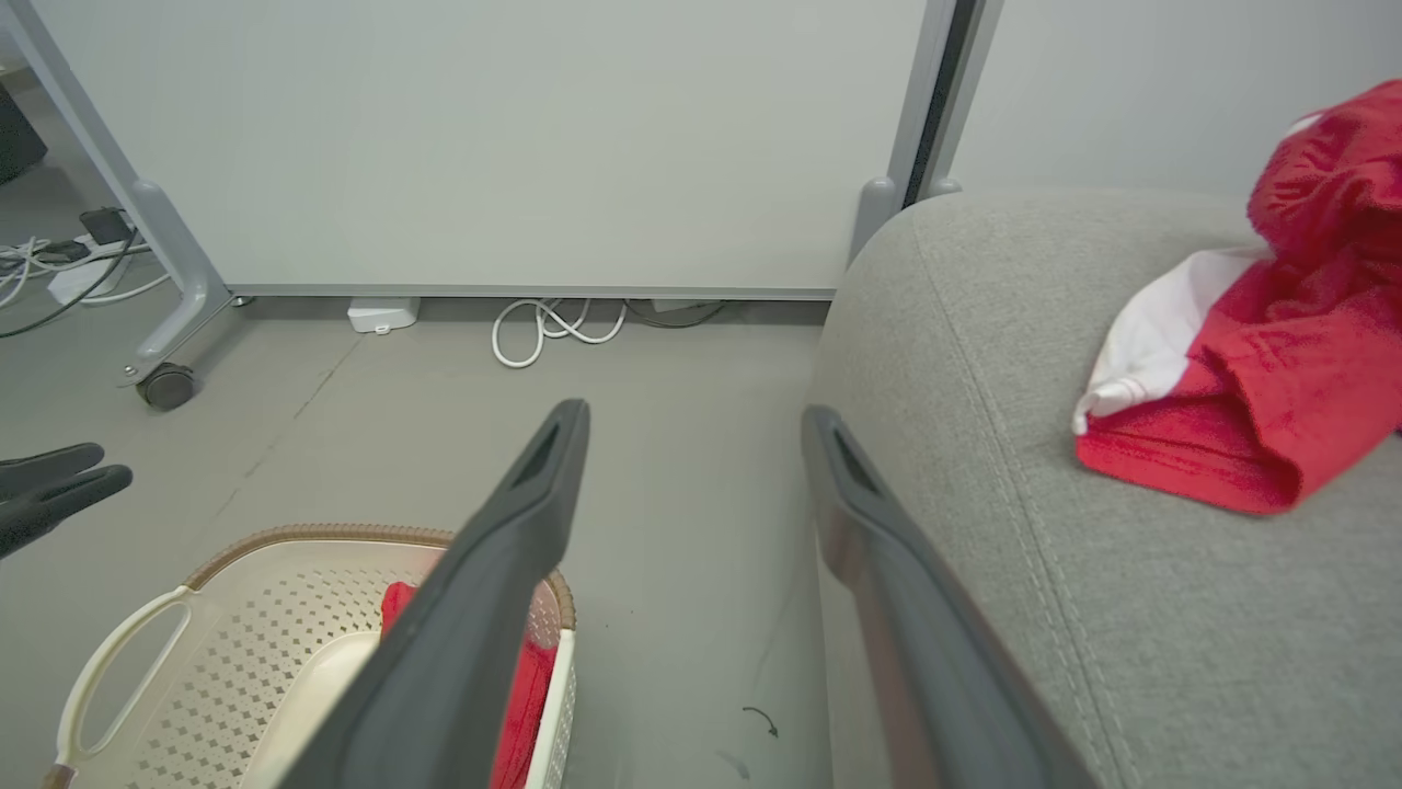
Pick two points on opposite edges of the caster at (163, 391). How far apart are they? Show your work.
Physical size ≈ 6.6 cm
Edges: (148, 404), (190, 369)
Size in pixels = √((190 − 148)² + (404 − 369)²) = 55 px
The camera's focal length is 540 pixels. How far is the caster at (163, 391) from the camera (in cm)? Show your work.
Distance = focal length × physical size ÷ size in pixels = 540 × 6.6 ÷ 55 = 64.8 cm
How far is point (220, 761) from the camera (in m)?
0.373
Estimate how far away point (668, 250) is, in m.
0.714
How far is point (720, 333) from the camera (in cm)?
80.7
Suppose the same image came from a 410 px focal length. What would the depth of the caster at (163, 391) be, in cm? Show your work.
Distance = focal length × physical size ÷ size in pixels = 410 × 6.6 ÷ 55 = 49.2 cm
